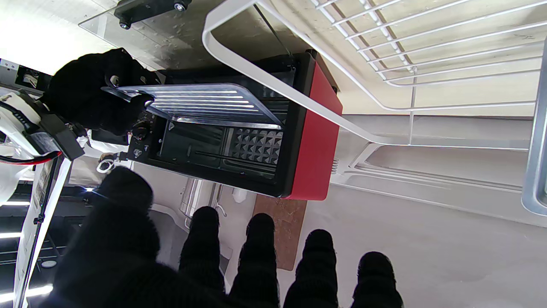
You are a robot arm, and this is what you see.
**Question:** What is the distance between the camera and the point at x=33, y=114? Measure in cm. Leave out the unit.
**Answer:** 25.2

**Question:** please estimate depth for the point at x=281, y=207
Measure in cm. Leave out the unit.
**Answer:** 58.4

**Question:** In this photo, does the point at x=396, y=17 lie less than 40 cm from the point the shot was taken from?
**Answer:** Yes

